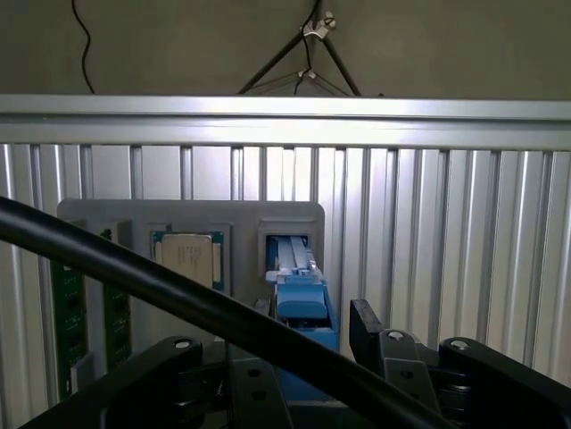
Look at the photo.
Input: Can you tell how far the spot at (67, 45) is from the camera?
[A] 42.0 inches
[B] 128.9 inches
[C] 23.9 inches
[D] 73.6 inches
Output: A
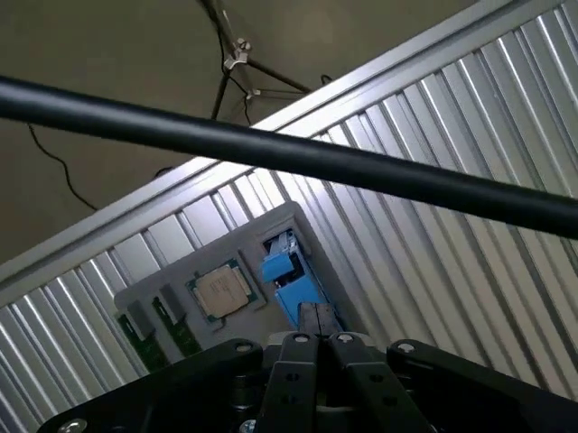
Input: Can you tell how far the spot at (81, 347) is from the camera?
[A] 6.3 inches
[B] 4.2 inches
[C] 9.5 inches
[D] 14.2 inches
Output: D
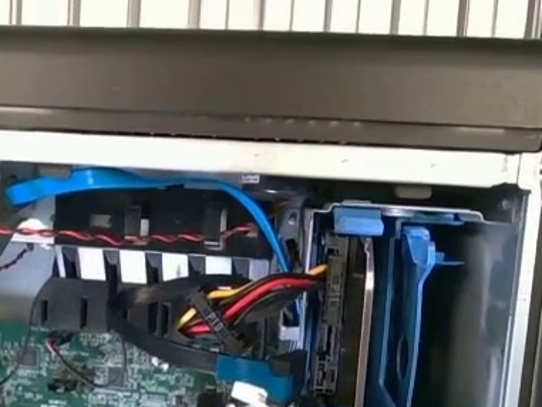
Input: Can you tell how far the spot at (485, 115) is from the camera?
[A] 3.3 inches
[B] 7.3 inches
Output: B
